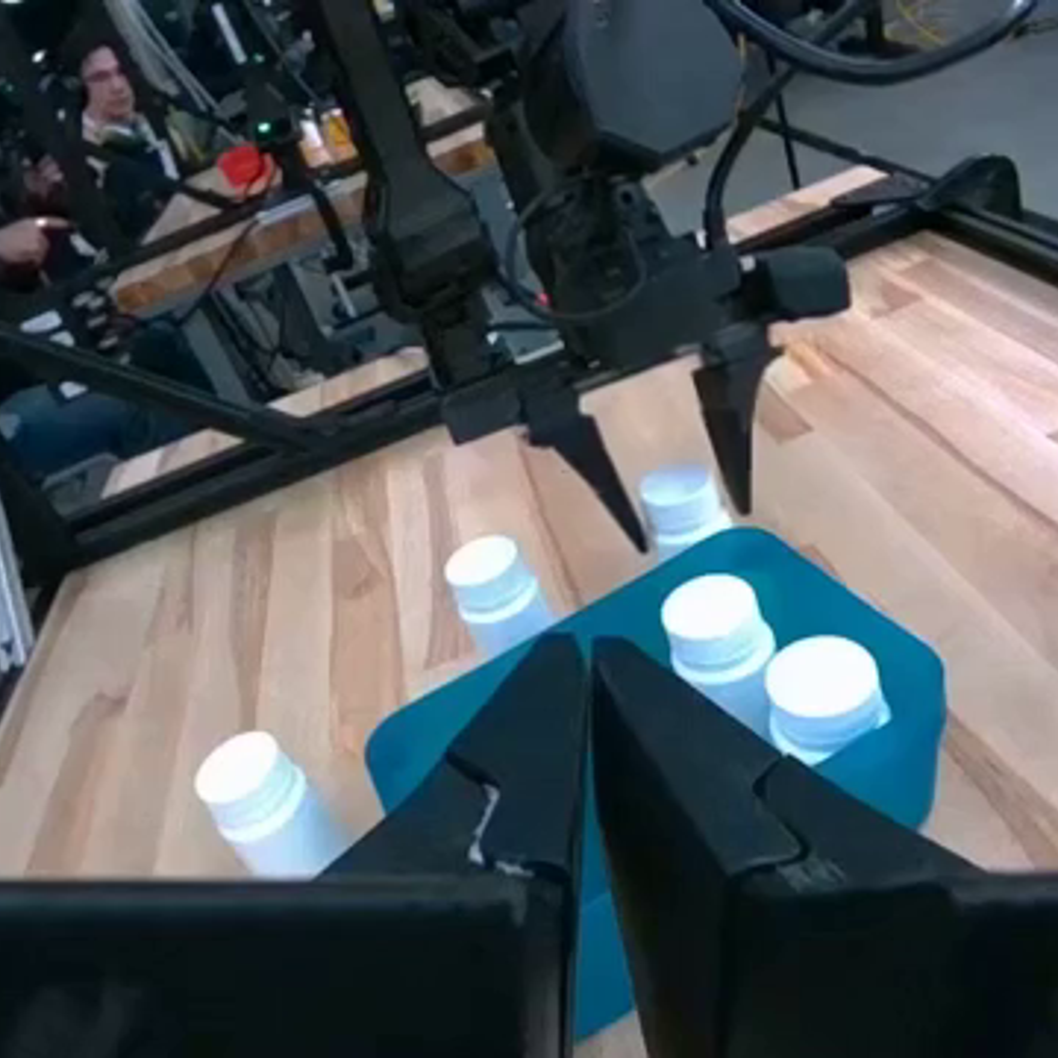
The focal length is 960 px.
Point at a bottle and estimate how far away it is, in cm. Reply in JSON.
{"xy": [286, 836], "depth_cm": 38.3}
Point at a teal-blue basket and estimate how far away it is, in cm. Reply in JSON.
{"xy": [880, 768], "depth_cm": 30.3}
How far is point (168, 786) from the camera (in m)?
0.501
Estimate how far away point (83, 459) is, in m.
1.847
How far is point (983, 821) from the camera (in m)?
0.330
